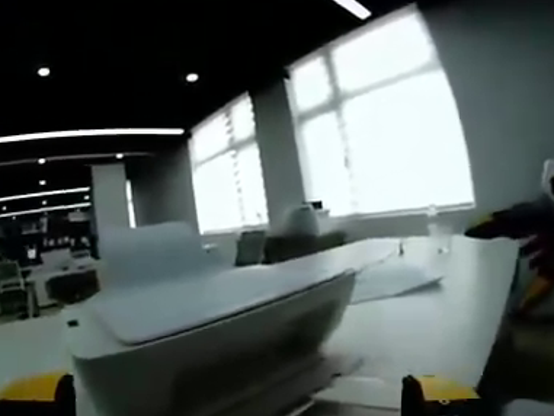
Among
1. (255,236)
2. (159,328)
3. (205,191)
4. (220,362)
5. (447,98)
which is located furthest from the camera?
(205,191)

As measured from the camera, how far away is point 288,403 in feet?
1.03

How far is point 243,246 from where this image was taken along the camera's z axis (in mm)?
3028

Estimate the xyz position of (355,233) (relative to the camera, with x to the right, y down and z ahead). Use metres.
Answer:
(0.757, 0.232, 2.876)

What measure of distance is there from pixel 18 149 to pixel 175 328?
210.20 inches

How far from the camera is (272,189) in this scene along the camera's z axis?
12.014 ft

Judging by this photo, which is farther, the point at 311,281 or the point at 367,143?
the point at 367,143

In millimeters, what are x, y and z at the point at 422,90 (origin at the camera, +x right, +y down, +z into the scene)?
(1248, -995, 2250)

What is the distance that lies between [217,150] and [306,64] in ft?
6.37

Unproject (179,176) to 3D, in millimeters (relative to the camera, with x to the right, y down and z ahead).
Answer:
(-1750, -588, 5363)

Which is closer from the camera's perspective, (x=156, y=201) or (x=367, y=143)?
(x=367, y=143)

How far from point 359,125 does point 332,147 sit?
1.263 ft

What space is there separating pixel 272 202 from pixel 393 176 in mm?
1562

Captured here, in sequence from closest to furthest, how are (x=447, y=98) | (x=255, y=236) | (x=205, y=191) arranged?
1. (x=447, y=98)
2. (x=255, y=236)
3. (x=205, y=191)

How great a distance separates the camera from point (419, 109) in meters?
2.30

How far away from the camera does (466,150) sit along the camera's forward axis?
6.706 feet

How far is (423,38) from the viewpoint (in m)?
2.13

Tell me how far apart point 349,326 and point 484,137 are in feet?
6.90

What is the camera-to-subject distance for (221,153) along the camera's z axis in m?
4.39

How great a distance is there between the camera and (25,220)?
168.65 inches

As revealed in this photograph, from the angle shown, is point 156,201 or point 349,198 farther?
point 156,201

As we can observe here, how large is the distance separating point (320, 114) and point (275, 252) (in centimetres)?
148.5

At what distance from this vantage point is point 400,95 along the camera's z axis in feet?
7.92
